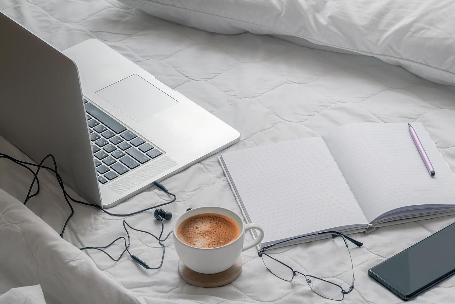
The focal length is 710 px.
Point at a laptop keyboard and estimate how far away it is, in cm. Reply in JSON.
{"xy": [116, 145], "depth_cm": 96.0}
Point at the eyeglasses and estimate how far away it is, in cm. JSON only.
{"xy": [310, 279], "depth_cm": 81.9}
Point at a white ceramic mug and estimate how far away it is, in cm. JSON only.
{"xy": [214, 254], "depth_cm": 77.2}
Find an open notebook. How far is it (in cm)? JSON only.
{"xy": [342, 182], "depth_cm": 93.5}
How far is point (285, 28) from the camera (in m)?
1.193
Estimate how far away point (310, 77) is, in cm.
115.7
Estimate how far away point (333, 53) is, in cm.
122.2
